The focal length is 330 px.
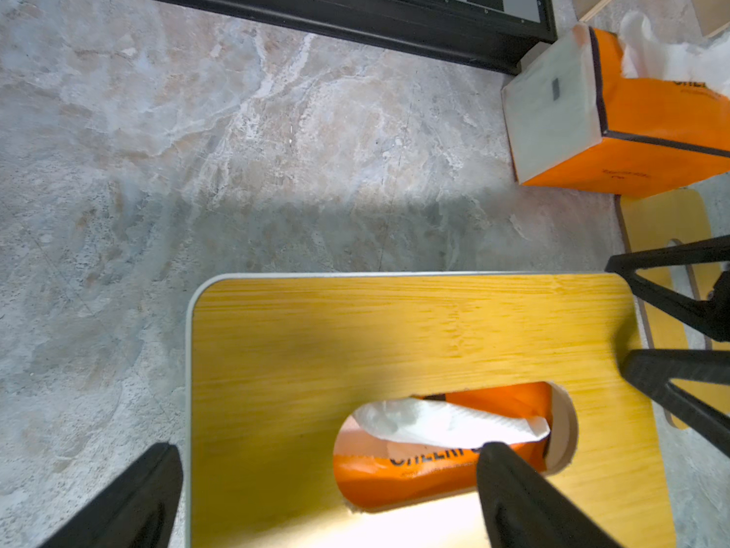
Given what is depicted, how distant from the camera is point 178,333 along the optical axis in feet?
0.60

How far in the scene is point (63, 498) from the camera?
0.499ft

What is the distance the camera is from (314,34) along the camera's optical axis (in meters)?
0.25

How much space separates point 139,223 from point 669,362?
0.29 metres

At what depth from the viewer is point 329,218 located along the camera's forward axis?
230 millimetres

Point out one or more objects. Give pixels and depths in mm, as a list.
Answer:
- white sheet (440, 420): 149 mm

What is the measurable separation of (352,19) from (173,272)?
0.21 meters

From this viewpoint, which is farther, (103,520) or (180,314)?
(180,314)

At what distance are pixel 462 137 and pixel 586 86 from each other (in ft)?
0.27

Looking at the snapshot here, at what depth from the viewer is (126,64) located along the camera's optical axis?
19.2cm

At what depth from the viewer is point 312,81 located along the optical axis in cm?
24.0

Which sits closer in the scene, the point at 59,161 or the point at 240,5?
the point at 59,161

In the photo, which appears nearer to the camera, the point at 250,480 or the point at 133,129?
the point at 250,480

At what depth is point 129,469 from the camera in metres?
0.08

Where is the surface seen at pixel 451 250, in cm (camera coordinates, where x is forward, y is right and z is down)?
(26.5, 6.5, -1.7)

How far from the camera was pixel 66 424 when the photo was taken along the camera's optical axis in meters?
0.16

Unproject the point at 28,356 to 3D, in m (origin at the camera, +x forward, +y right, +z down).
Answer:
(0.154, -0.177, 0.040)

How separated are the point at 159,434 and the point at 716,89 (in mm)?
426
